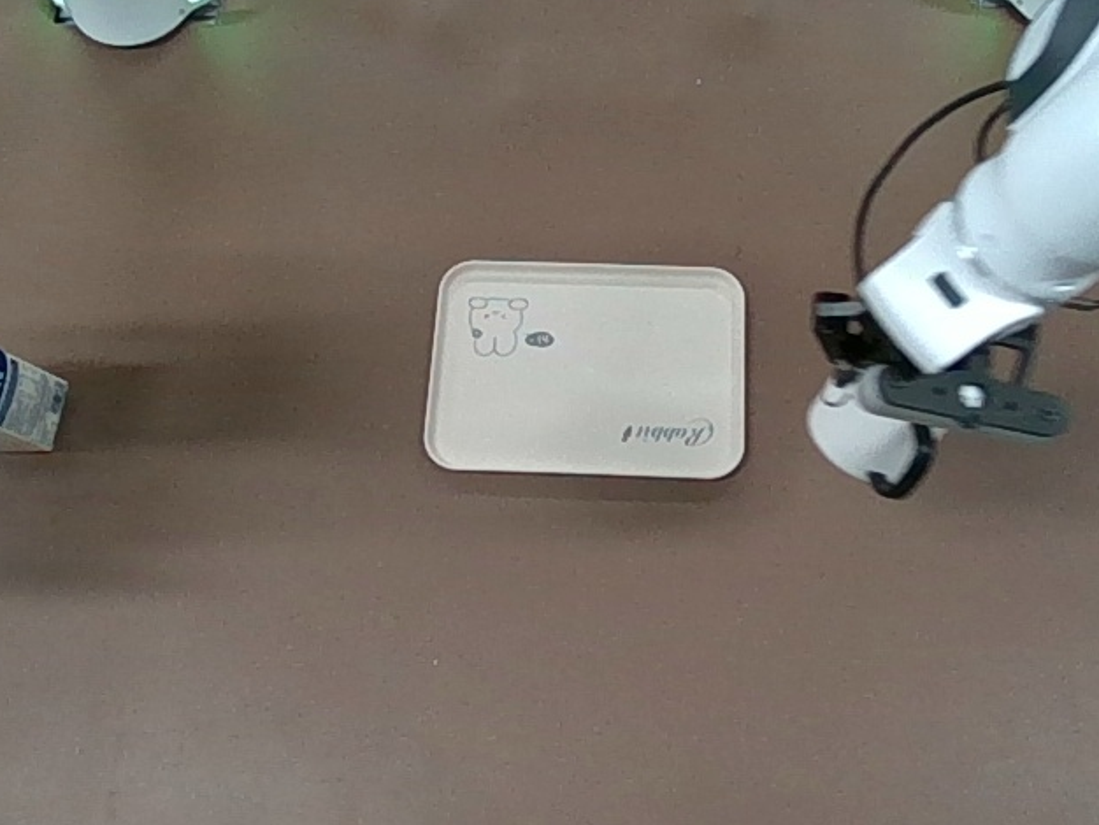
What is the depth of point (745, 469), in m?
1.094
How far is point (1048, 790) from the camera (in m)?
0.995
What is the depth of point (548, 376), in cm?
113.9
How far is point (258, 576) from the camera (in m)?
1.075
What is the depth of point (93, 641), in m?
1.057
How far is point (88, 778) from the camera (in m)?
1.011
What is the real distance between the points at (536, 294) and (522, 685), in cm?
38.5
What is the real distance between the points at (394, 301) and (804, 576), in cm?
48.7
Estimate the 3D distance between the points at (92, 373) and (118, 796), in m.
0.407
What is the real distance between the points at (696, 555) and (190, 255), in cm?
60.2
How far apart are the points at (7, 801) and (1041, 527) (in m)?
0.958
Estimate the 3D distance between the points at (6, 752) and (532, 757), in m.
0.467
